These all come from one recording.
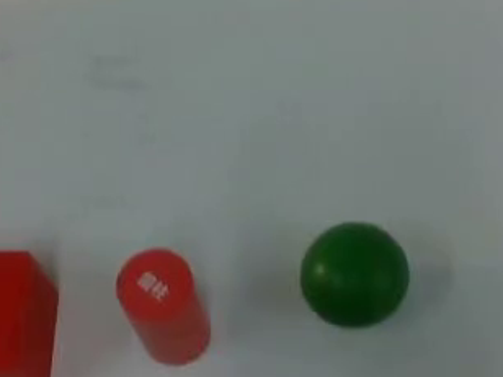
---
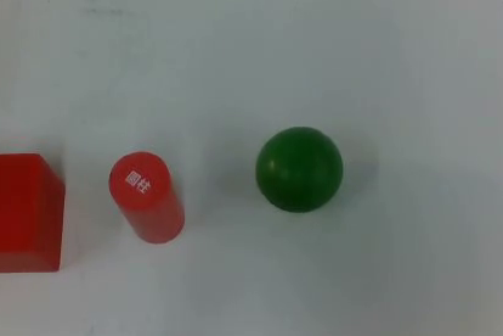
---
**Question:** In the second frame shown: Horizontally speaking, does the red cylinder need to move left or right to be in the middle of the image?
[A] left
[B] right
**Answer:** B

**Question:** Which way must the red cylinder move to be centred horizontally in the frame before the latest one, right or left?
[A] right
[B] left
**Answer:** A

